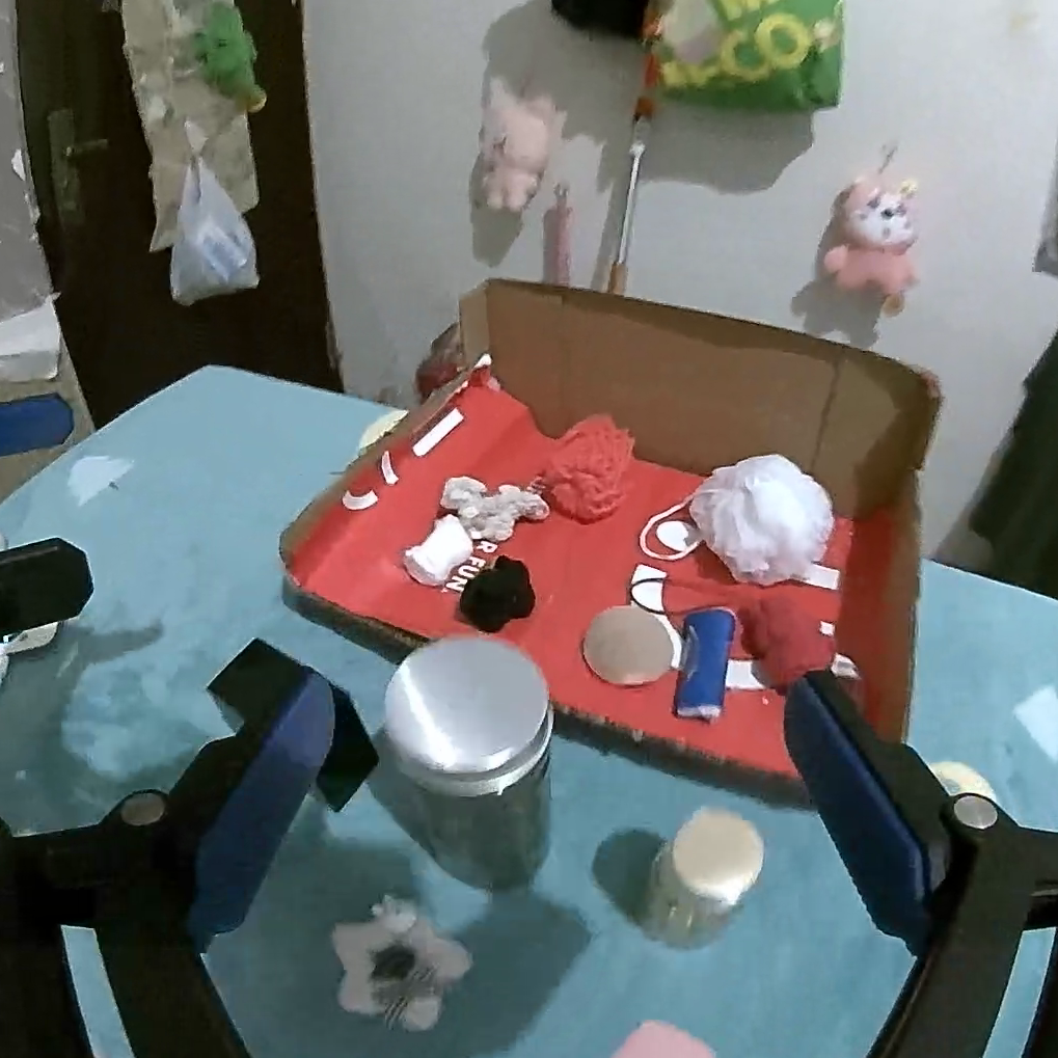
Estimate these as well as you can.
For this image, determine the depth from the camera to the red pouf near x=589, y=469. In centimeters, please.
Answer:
Roughly 44.4cm.
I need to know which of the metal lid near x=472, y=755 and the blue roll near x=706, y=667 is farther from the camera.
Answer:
The blue roll, it's more distant.
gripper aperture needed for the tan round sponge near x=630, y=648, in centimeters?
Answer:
That'd be about 5.5cm.
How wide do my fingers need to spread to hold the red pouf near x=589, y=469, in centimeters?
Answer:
Best guess: 6.1cm.
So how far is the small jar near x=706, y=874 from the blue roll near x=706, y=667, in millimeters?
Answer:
The distance is about 154mm.
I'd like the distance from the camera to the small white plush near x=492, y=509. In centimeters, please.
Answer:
That's 44.6cm.
